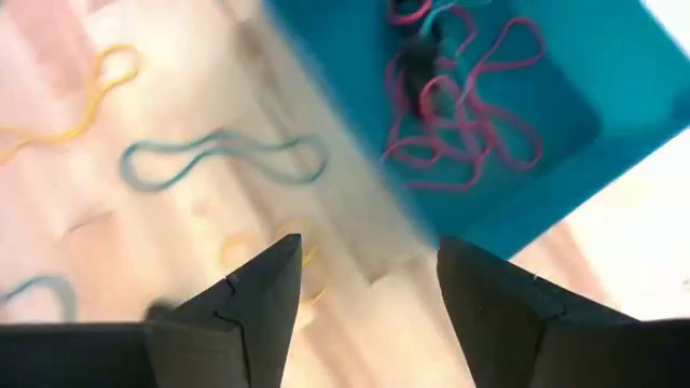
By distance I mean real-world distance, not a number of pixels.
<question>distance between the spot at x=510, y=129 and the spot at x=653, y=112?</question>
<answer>roughly 8.6 cm</answer>
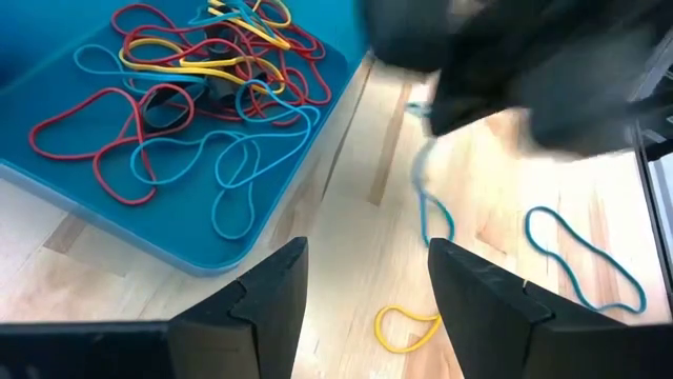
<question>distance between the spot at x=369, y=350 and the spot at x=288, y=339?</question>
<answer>roughly 15.6 cm</answer>
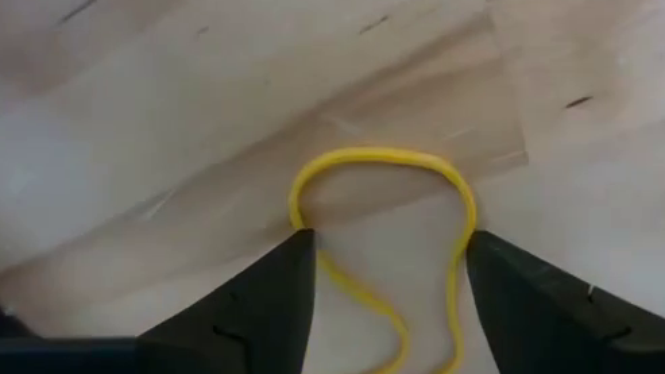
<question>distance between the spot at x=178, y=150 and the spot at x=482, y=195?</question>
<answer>roughly 7.8 cm</answer>
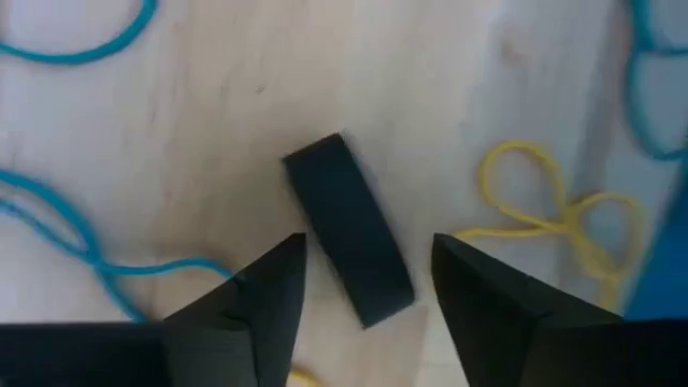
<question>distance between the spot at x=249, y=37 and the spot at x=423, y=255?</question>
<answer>roughly 8.4 cm</answer>
